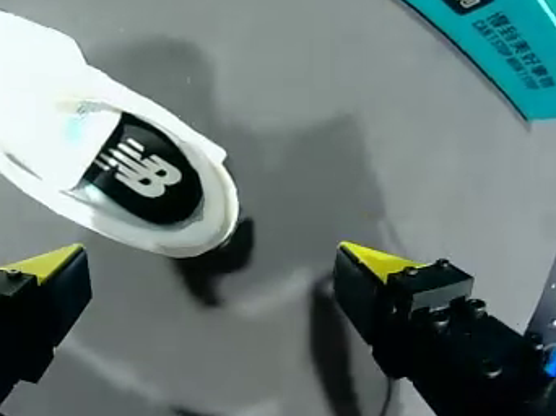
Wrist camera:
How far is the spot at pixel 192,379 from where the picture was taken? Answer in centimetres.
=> 30.1
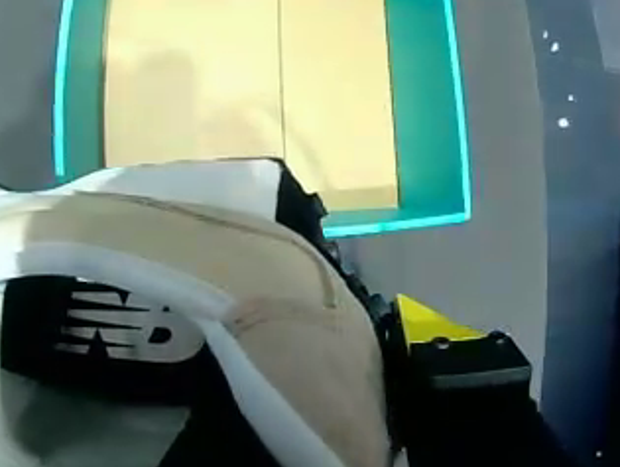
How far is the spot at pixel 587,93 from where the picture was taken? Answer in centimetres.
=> 140.4
